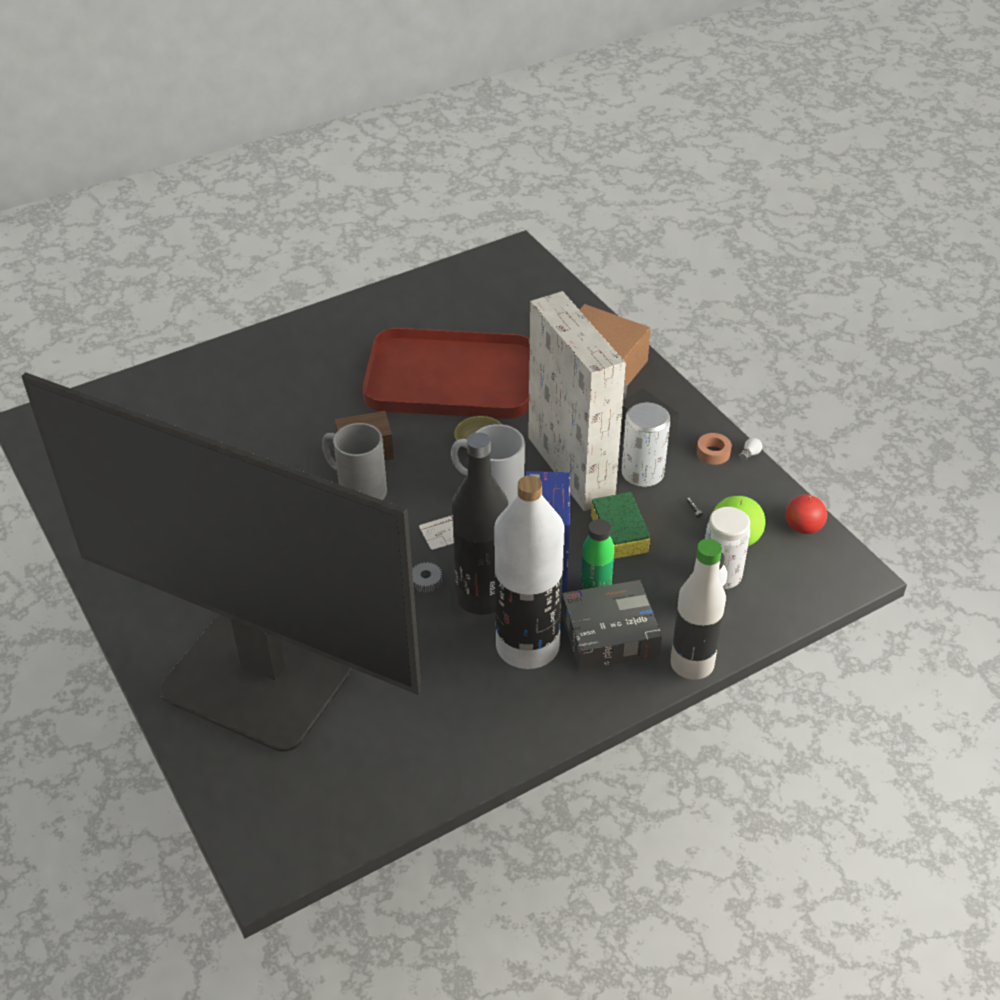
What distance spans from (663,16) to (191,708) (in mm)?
3493

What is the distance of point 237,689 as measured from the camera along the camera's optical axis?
1823 mm

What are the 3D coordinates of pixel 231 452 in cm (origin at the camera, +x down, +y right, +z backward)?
(-5.3, -29.9, -151.5)

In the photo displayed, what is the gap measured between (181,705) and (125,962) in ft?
2.308

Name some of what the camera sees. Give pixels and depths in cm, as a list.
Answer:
- bulb (751,448): 213.4 cm

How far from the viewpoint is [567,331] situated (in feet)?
6.364

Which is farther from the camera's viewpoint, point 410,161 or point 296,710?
point 410,161

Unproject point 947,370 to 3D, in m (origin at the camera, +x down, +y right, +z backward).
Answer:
(-0.317, 1.095, -3.327)

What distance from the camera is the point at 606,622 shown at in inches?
73.15

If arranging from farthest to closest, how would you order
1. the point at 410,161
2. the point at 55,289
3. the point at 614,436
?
the point at 410,161, the point at 55,289, the point at 614,436

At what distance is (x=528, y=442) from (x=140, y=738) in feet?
3.258

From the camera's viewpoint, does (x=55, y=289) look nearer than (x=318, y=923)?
No

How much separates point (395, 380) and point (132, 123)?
79.34 inches

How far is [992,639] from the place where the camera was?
2.734m

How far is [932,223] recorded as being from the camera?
12.383ft

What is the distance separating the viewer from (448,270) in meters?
2.508

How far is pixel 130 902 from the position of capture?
2339 millimetres

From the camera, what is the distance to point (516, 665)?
185.6 cm
